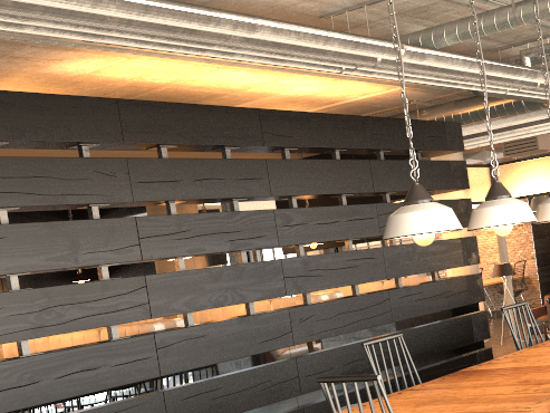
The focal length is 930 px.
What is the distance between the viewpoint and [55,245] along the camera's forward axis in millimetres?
6170

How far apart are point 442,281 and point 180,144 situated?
3.07 metres

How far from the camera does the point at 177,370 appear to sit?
661 cm

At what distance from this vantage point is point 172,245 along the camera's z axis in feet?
22.1

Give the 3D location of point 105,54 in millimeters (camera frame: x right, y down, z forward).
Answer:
(-1073, -1006, 6948)

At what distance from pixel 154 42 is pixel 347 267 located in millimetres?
3198

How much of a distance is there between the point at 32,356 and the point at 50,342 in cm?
182

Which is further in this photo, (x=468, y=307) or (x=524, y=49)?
(x=468, y=307)

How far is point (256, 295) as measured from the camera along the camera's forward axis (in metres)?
7.18

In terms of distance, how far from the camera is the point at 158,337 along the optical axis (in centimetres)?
655

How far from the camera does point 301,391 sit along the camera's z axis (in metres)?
7.34

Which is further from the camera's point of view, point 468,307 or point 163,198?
point 468,307

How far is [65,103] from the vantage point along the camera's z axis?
638 cm

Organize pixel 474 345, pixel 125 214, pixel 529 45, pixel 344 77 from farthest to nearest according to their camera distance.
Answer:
pixel 125 214, pixel 474 345, pixel 344 77, pixel 529 45

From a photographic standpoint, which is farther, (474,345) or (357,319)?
(474,345)

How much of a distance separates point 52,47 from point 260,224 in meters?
1.80

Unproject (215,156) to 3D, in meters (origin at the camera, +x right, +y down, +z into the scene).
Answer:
(-0.53, -0.47, 9.71)

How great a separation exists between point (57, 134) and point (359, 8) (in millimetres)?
1991

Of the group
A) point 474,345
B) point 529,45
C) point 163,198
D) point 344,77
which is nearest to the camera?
point 163,198

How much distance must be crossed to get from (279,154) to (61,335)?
325 cm

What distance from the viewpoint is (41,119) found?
625 cm

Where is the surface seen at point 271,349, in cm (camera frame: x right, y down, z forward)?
(-2, 108, 720)

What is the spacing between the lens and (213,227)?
23.0 ft
